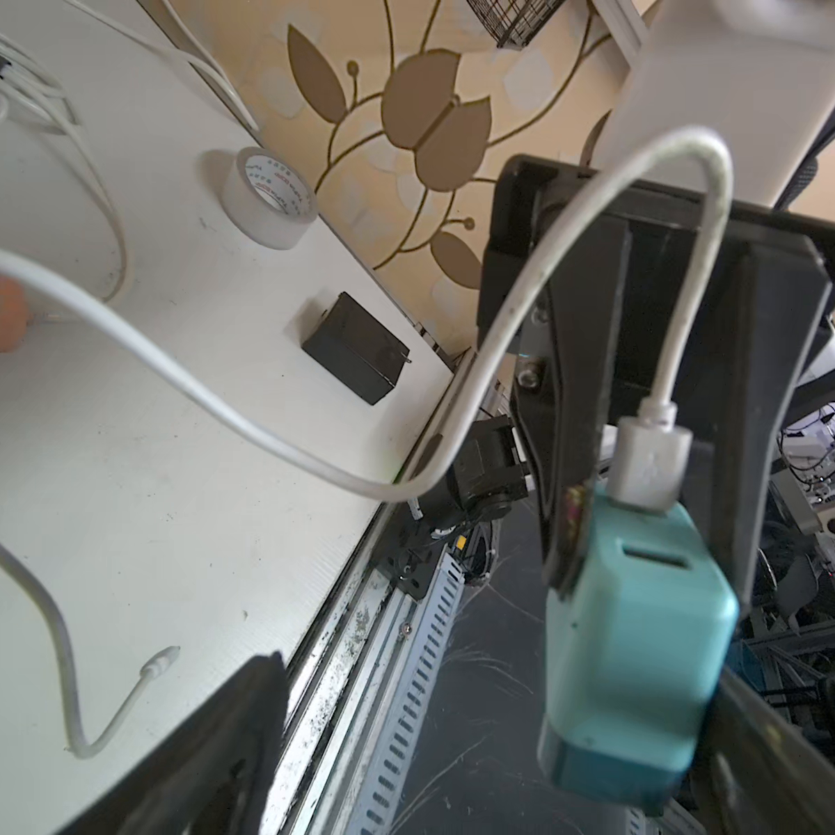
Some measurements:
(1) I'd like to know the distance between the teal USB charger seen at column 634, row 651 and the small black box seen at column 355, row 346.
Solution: ~46.6 cm
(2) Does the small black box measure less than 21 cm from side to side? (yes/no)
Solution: yes
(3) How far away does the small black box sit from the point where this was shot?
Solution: ~50.2 cm
